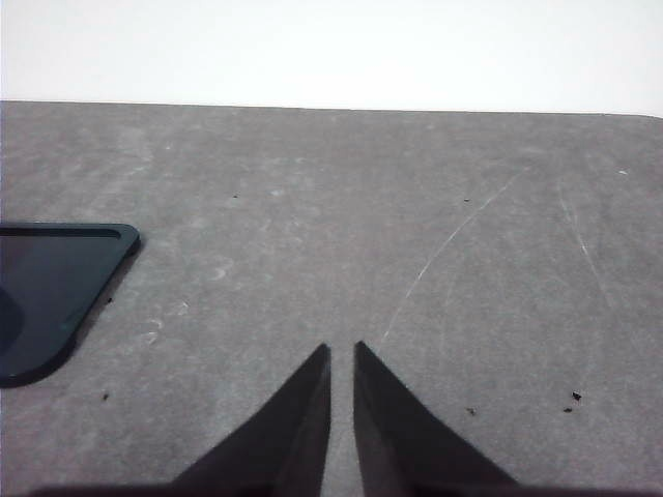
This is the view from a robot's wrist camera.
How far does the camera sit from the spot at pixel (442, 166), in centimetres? 52.8
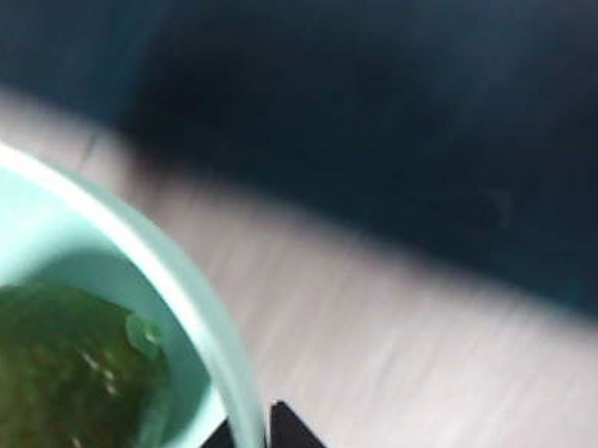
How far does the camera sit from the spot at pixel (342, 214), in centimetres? 20.7
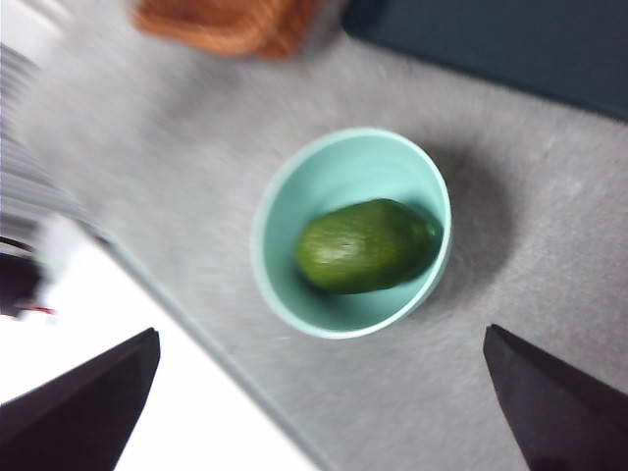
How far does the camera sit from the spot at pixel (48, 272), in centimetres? 47.1
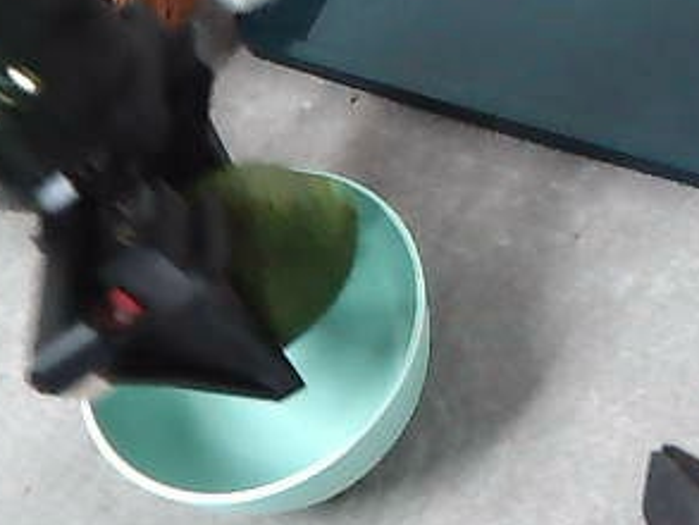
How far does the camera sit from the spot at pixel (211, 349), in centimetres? 28.0
